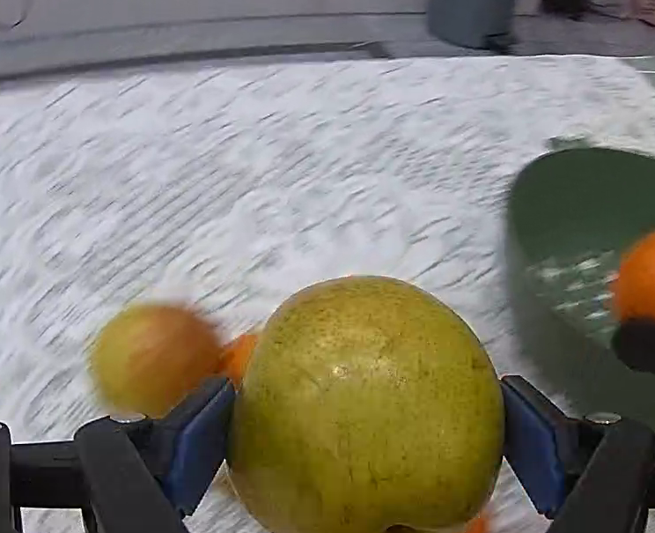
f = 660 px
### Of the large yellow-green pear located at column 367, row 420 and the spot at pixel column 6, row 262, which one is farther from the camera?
The spot at pixel column 6, row 262, it's more distant.

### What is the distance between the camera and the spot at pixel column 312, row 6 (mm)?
Around 1756 mm.

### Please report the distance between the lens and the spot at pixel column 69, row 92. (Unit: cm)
It's 56 cm away.

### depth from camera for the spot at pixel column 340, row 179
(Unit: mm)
488 mm, roughly.

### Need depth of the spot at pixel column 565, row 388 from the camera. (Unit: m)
0.32 m, roughly.

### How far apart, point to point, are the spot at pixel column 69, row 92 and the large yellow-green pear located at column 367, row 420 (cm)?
Estimated: 54 cm.

